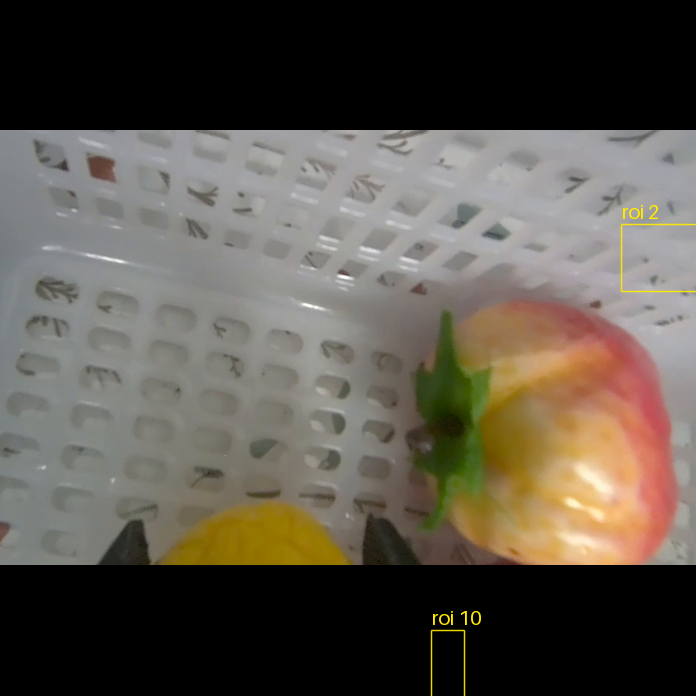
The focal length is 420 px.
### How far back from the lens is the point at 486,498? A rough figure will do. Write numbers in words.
ten centimetres

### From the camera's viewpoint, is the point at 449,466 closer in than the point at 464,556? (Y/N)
Y

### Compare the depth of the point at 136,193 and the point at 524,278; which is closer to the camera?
the point at 136,193

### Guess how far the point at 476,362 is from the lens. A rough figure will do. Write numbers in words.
ten centimetres

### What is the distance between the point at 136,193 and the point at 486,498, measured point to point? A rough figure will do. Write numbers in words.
ten centimetres

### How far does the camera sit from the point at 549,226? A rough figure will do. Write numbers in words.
nine centimetres

